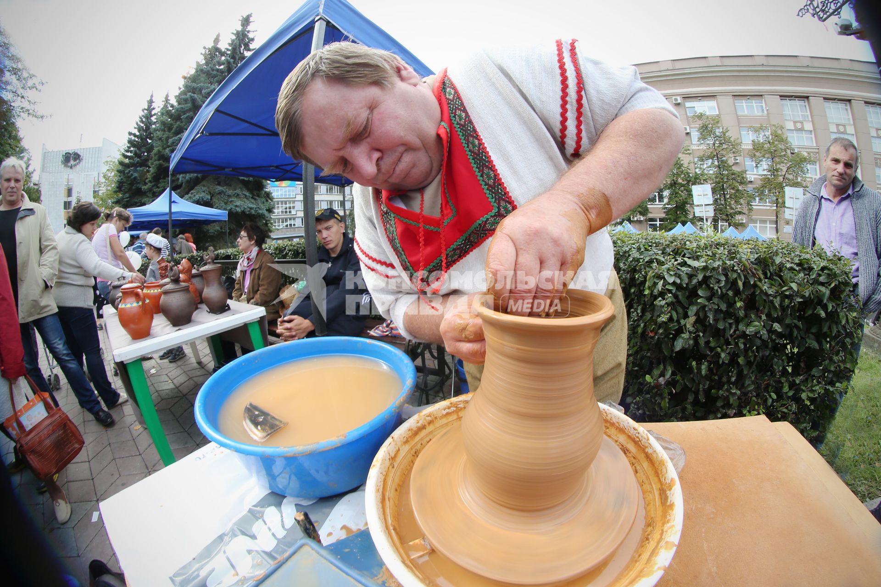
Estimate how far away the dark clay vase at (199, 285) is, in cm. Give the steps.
Edge pixels: (194, 269), (201, 302)
Actual size across the line of sight: about 33.1 cm
Apparent size = sqrt((201 - 194)^2 + (302 - 269)^2) = 34 px
Focal length: about 360 px
Distance from the camera = focal length * actual size / apparent size = 360 * 33.1 / 34 = 350.5 cm
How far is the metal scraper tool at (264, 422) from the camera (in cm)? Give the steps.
Edge pixels: (245, 404), (283, 427)
Actual size across the line of sight: about 16.5 cm
Apparent size = sqrt((283 - 245)^2 + (427 - 404)^2) = 44 px
Distance from the camera = focal length * actual size / apparent size = 360 * 16.5 / 44 = 135.0 cm
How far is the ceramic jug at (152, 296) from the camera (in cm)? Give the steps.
Edge pixels: (151, 281), (156, 314)
Actual size across the line of sight: about 29.3 cm
Apparent size = sqrt((156 - 151)^2 + (314 - 281)^2) = 33 px
Distance from the camera = focal length * actual size / apparent size = 360 * 29.3 / 33 = 319.6 cm
